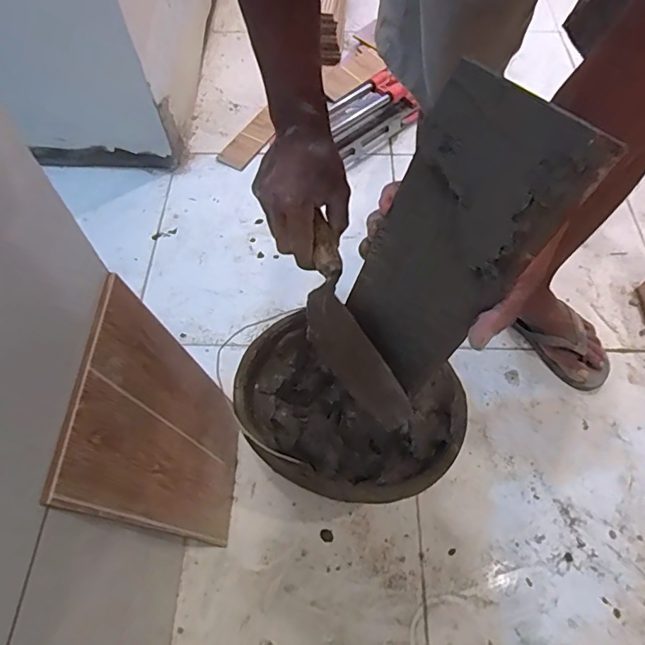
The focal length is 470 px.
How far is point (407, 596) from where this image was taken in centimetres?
65.6

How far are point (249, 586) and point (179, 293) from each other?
52.0cm

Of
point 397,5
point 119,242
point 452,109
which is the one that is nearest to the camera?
point 452,109

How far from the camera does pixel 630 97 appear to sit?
292mm

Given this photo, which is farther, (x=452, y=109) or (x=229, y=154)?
(x=229, y=154)

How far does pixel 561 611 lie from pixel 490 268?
1.947 feet

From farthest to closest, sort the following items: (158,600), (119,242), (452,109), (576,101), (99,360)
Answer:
(119,242) > (158,600) > (99,360) > (576,101) > (452,109)

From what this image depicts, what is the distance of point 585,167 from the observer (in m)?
0.25

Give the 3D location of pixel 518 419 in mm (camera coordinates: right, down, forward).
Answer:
(326, 161, 776)

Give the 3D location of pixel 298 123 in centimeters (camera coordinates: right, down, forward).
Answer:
(-2.3, -18.9, 44.3)

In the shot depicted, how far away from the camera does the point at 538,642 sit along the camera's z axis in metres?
0.63

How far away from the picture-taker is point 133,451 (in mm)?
452

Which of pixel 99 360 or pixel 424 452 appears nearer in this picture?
pixel 99 360

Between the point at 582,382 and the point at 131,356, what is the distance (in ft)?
2.34

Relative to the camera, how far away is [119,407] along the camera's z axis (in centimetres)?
43.3

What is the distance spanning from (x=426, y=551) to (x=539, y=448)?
247 mm

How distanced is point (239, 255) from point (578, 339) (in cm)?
64.6

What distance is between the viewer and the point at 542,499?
0.71m

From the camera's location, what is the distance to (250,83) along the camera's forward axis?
1226mm

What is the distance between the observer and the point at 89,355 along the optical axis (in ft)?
1.30

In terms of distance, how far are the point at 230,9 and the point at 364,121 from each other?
668mm

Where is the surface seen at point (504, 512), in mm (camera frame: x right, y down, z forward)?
(275, 287, 704)

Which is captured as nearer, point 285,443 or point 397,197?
point 397,197
